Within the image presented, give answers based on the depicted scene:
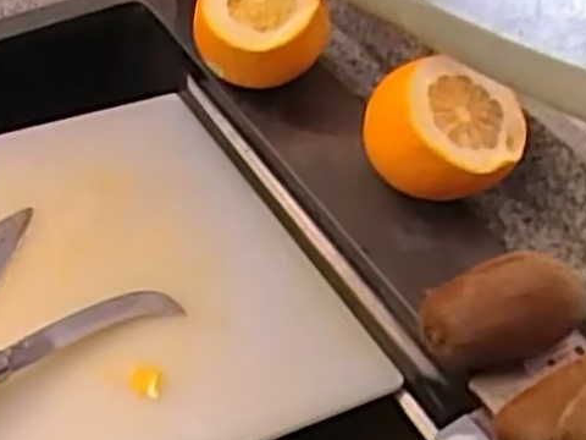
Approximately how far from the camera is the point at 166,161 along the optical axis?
0.641 metres

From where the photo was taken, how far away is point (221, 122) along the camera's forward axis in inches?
24.39

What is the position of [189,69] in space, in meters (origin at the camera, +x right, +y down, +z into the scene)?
(-0.071, -0.105, 0.653)

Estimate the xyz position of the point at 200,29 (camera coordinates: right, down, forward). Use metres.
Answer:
(-0.057, -0.117, 0.581)

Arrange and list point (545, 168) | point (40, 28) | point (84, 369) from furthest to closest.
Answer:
1. point (40, 28)
2. point (545, 168)
3. point (84, 369)

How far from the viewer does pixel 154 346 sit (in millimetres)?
522

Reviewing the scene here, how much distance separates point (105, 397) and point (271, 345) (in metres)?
0.101

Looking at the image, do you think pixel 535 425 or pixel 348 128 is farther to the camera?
pixel 348 128

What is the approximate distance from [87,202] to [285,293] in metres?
0.138

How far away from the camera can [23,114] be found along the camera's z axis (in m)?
0.616

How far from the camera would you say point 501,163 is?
532 millimetres

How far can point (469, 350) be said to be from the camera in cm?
47.7

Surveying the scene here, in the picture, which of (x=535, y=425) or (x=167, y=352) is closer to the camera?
(x=535, y=425)

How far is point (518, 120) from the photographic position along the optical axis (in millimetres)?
551

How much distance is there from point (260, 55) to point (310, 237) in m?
0.113

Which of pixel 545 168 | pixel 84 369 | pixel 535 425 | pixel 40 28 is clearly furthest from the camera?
pixel 40 28

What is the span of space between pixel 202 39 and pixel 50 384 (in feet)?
0.765

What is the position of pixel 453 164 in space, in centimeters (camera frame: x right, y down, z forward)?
(7.9, -2.9, 51.8)

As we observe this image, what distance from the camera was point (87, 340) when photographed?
0.507 m

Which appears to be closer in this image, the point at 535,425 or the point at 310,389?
the point at 535,425

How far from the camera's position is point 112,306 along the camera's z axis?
52.7 centimetres

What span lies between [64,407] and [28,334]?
1.75 inches

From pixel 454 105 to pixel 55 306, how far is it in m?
0.240
